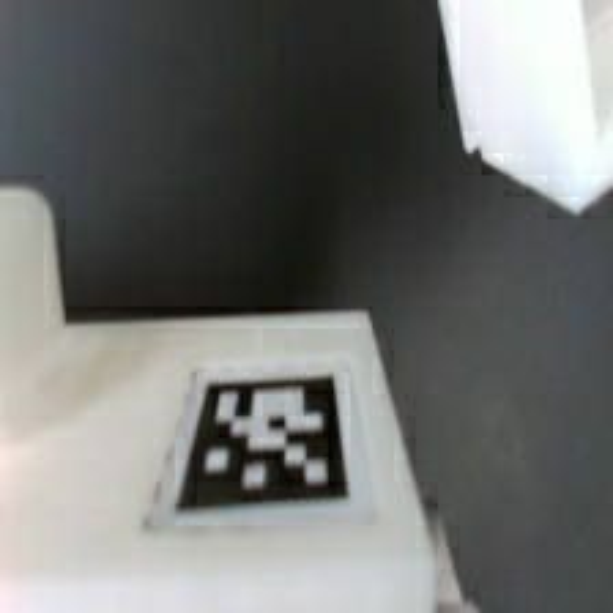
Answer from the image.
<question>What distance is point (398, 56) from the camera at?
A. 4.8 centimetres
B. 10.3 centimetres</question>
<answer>B</answer>
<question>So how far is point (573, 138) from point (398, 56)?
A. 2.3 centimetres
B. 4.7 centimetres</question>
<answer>B</answer>
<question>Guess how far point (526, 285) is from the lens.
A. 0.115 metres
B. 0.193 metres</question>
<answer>A</answer>
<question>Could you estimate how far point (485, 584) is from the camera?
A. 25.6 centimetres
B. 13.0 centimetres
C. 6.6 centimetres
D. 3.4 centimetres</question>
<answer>B</answer>
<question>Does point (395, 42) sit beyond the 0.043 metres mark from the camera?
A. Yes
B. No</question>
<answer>A</answer>
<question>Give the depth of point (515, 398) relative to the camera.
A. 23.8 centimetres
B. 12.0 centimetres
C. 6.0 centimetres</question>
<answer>B</answer>
